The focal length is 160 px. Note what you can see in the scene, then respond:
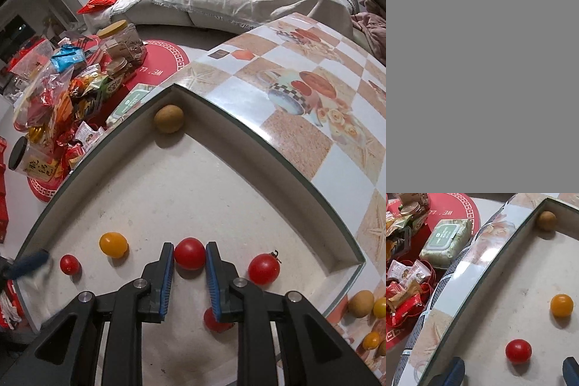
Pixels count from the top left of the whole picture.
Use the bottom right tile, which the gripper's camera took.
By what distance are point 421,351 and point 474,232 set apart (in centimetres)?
40.5

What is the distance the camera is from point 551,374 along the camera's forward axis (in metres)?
0.11

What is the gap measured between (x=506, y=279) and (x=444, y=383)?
0.11 m

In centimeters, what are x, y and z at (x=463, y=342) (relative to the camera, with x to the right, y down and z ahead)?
(-1.8, 4.6, 13.7)

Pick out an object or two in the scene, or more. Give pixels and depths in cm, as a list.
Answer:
- yellow tomato (562,305): 12.3 cm
- brown fruit (546,220): 17.5 cm
- red tomato (518,351): 11.1 cm

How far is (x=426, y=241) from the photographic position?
0.44 meters

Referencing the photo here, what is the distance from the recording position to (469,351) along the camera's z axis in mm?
133

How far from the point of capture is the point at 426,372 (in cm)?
10.0

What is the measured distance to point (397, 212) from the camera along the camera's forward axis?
615mm

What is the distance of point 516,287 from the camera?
0.512ft

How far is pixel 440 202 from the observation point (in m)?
0.59

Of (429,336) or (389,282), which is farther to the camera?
(389,282)

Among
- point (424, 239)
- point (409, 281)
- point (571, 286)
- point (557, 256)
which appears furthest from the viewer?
point (424, 239)

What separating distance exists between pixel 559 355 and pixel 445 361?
98mm

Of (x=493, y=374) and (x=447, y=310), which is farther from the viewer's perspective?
(x=447, y=310)

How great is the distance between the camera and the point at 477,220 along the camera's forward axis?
50.0cm

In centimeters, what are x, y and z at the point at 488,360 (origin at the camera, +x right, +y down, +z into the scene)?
(0.4, 5.9, 12.7)

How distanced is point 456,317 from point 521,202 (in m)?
0.21
